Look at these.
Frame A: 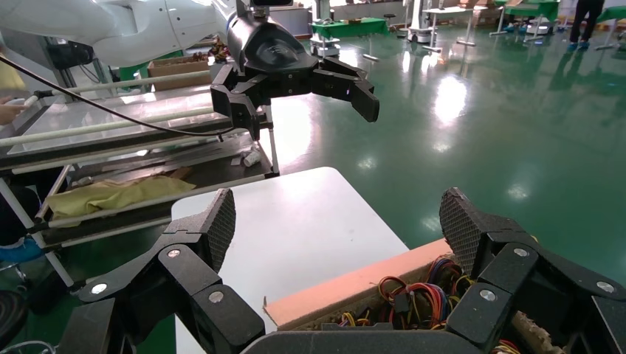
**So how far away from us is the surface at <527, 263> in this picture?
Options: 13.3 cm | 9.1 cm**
9.1 cm

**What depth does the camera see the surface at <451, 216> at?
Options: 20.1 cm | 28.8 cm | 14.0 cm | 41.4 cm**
14.0 cm

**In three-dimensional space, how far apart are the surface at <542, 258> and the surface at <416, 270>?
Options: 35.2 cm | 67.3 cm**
35.2 cm

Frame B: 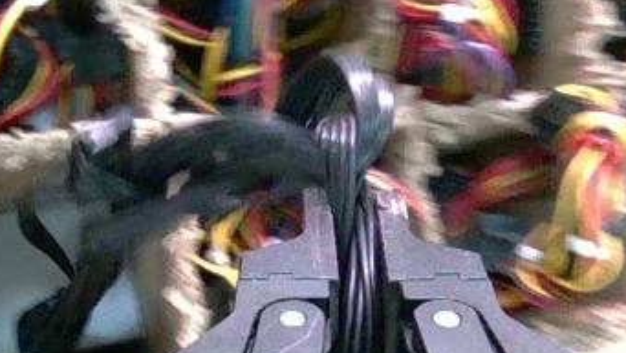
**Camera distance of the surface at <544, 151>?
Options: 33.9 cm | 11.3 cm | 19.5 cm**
33.9 cm

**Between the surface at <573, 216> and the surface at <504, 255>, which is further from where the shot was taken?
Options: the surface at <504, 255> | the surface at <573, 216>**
the surface at <504, 255>

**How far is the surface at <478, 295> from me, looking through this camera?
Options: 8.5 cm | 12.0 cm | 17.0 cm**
12.0 cm

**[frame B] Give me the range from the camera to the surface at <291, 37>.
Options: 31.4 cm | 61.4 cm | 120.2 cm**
31.4 cm

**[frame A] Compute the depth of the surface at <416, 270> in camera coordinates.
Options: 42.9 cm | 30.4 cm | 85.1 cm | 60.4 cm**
42.9 cm

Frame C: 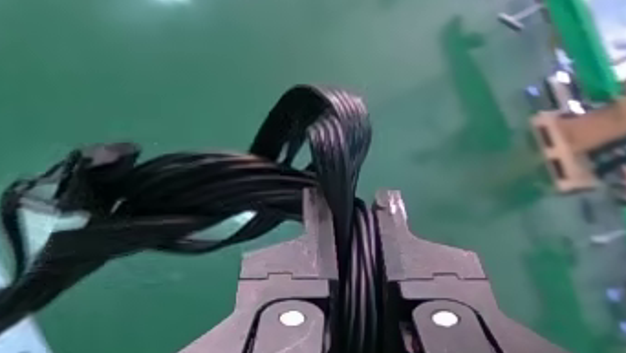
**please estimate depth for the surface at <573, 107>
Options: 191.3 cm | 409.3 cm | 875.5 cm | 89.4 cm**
409.3 cm

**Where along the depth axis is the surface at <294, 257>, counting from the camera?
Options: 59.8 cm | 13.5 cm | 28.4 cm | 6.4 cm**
13.5 cm

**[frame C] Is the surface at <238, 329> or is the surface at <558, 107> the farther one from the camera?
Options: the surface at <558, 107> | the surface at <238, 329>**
the surface at <558, 107>

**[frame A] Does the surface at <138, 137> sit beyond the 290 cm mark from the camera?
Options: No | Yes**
No

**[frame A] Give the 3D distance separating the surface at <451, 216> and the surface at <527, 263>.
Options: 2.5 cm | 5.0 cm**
5.0 cm

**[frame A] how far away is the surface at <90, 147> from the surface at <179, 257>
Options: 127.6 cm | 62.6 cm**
127.6 cm

